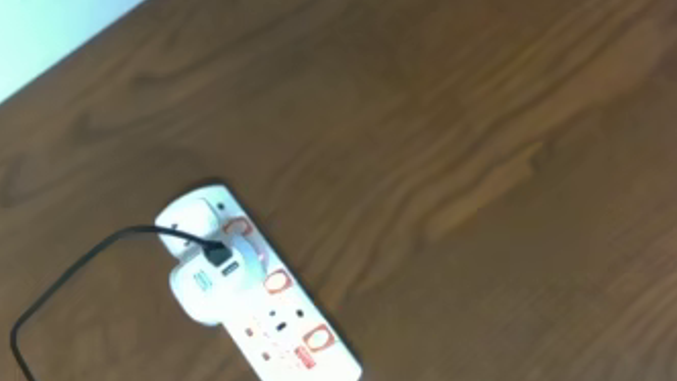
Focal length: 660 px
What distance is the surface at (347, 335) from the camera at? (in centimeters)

51.7cm

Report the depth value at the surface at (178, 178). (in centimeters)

57.1cm

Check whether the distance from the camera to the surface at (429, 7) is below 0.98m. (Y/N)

Y

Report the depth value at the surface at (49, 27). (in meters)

0.582m

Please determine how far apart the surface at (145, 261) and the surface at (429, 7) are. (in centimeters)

33.2cm

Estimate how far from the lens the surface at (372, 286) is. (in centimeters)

53.0cm

